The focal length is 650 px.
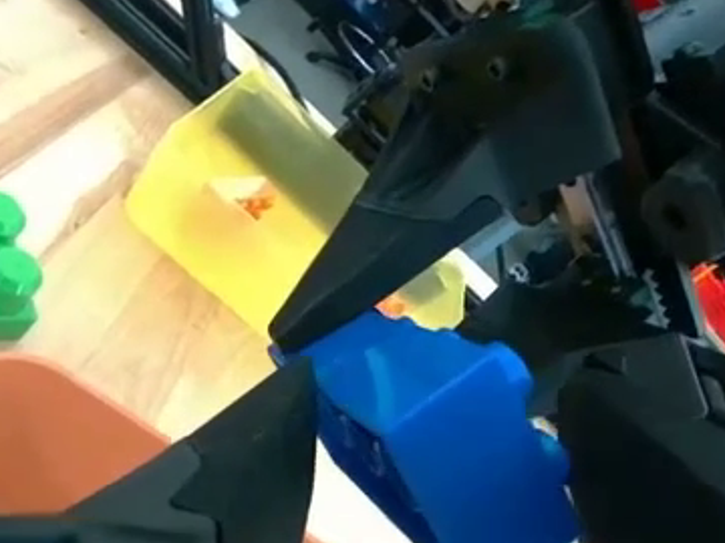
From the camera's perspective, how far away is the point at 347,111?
1.823 feet

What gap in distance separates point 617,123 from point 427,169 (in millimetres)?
44

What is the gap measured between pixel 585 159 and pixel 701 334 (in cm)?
7.0

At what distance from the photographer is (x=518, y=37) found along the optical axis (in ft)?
0.396

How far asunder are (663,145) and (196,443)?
123mm

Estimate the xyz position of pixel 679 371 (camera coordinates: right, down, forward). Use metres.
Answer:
(0.071, 0.022, 0.146)

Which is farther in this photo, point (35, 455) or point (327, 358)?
point (35, 455)

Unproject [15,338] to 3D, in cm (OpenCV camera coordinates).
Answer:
(-16.0, 3.1, 30.0)

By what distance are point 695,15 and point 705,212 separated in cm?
4.8

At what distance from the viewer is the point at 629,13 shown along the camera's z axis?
0.430 feet

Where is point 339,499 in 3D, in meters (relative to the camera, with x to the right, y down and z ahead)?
(-0.014, 0.136, 0.389)

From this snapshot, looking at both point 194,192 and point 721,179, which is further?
point 194,192

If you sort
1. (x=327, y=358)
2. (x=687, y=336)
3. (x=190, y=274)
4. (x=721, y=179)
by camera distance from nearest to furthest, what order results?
1. (x=327, y=358)
2. (x=721, y=179)
3. (x=687, y=336)
4. (x=190, y=274)

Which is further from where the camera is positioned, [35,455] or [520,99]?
[35,455]

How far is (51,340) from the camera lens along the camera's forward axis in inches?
12.38

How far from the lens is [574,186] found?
6.14 inches

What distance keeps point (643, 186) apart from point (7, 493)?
0.801ft

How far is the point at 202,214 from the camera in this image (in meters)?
0.384

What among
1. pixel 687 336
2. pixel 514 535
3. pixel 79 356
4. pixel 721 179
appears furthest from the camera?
pixel 79 356

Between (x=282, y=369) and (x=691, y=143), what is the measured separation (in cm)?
10.3

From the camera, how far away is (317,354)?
0.118 m

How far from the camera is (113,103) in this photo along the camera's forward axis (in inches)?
18.32

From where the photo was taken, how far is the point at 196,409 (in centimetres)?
35.2
